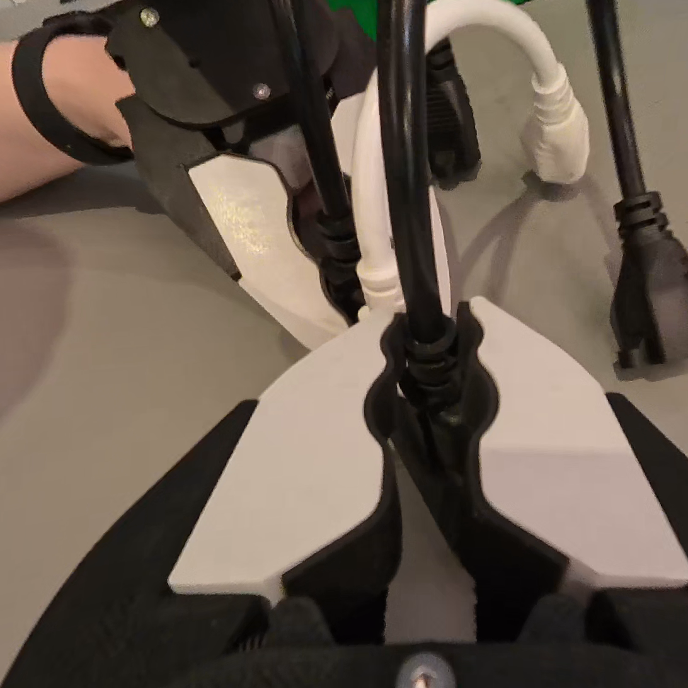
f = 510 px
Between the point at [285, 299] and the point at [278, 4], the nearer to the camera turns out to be the point at [278, 4].
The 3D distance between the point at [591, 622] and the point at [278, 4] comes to 130 millimeters.
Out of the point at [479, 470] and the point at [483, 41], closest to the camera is the point at [479, 470].
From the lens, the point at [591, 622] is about 60 millimeters away.
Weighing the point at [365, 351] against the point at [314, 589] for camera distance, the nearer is the point at [314, 589].
